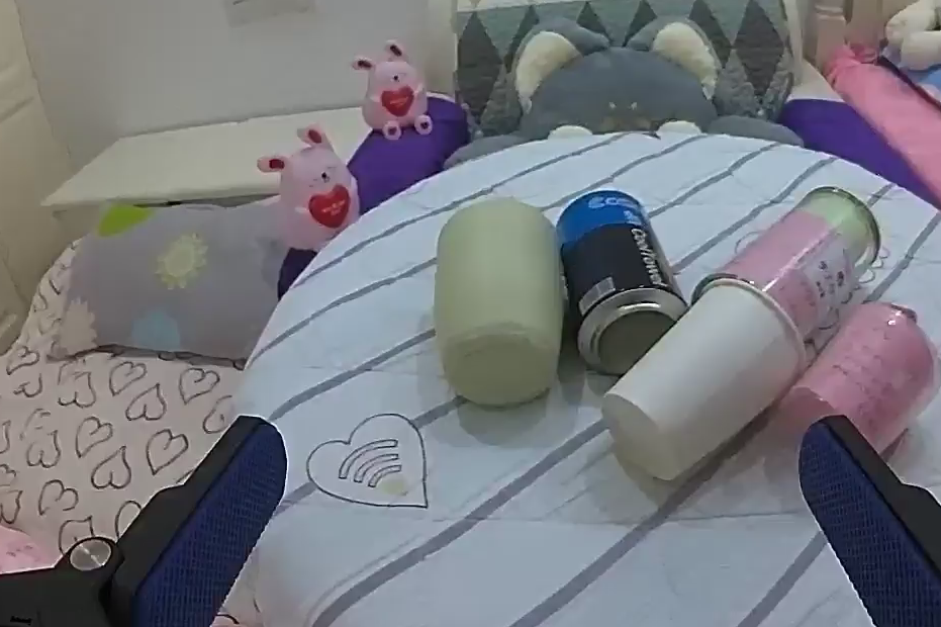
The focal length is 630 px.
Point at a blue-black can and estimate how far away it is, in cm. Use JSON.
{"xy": [619, 285], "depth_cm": 32.7}
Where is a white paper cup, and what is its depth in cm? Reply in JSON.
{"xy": [699, 386], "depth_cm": 27.1}
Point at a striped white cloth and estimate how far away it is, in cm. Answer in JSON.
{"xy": [553, 589], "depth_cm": 23.7}
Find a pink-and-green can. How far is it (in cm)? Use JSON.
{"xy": [806, 260], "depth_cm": 32.7}
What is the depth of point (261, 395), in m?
0.346
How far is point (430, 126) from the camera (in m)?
1.033
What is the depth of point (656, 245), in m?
0.366
